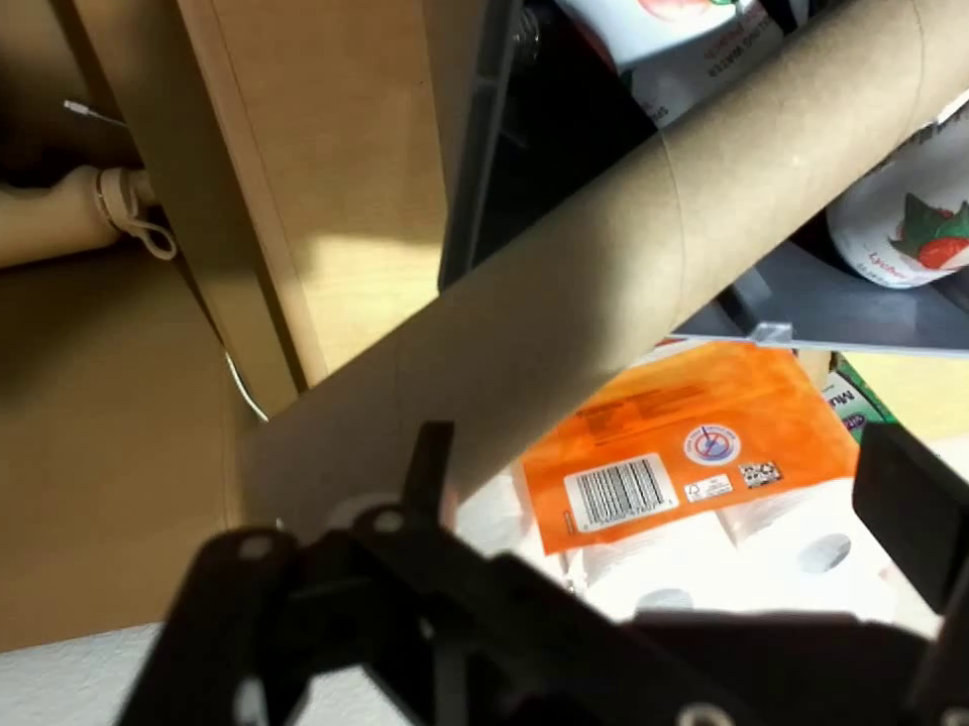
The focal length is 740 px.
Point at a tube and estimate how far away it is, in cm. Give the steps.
Location: (652, 232)
Edge pixels: (574, 196), (671, 329)
Size in pixels = sqrt((671 - 574)^2 + (329 - 196)^2) = 165 px
Physical size ≈ 4.4 cm
Distance from the camera = focal length * physical size / size in pixels = 740 * 4.4 / 165 = 19.7 cm
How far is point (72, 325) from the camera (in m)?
0.81
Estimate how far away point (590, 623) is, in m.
0.09
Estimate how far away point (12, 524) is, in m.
0.67
